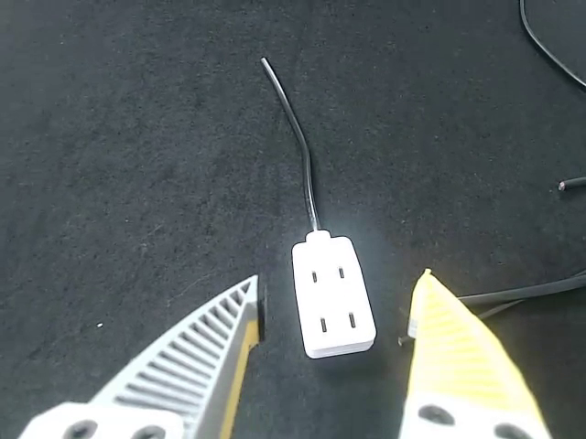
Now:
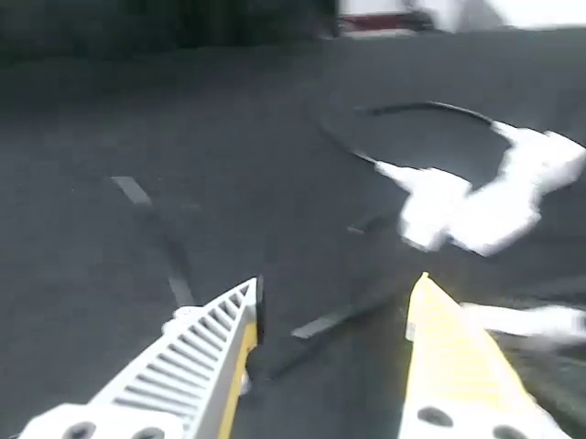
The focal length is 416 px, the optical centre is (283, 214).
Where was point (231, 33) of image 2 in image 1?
out of view
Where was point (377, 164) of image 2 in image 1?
out of view
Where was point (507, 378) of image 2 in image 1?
on the gripper
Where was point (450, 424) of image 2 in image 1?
on the gripper
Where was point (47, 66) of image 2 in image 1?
out of view
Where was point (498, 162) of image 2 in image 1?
out of view
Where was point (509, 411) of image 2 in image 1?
on the gripper
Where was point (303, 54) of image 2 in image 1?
out of view
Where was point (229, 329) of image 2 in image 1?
on the gripper
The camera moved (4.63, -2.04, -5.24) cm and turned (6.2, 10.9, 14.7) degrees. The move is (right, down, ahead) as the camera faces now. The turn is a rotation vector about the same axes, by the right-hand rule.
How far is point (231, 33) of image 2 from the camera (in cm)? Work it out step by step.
Match in image 1: out of view, so can't triangulate
Depth by eye: about 41.1 cm
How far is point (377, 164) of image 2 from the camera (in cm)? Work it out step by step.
Match in image 1: out of view, so can't triangulate
Depth by eye: about 31.6 cm
